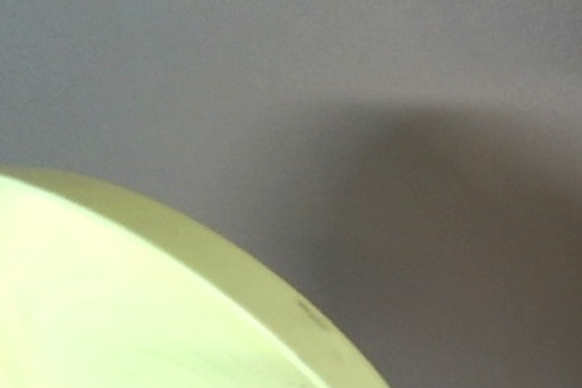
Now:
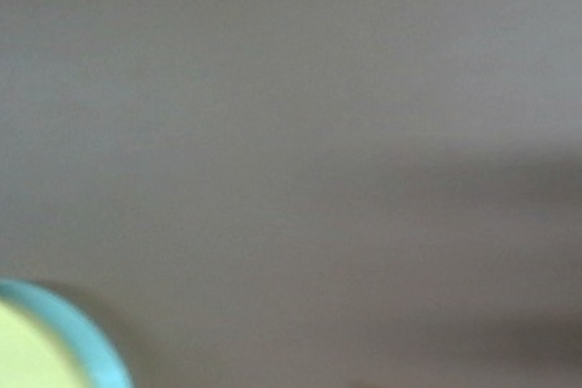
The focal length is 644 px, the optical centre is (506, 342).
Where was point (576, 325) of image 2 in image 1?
[256, 227]
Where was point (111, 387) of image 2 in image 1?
out of view
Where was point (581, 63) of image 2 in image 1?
out of view
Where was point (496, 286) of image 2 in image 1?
[161, 165]
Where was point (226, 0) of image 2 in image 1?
out of view
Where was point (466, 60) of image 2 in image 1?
out of view
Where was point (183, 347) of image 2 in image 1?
out of view
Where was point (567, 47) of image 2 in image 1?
out of view
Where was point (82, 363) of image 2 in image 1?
out of view
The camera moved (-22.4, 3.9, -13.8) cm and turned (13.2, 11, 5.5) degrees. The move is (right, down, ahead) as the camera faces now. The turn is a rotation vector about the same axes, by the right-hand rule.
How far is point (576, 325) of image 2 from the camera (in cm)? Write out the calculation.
Same point in image 1: (256, 227)
Lens distortion: small
Without the rotation = (256, 227) rotated by (-13.2, -11, -5.5) degrees = (100, 406)
Disparity in x = 100 - 576 = -476 px
Pixels from centre = 100 - 506 = -406 px
Depth = (focal length * move right - pixels from centre * move ahead) / disparity = (644 * (-22.4) - (-406) * (-13.8)) / (-476) = (-14425.6 - 5602.8) / (-476) = -20028.4 / (-476) = 42.1 cm
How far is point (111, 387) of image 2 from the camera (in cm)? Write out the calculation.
Same point in image 1: out of view, so can't triangulate
Depth by eye ~ 46.8 cm
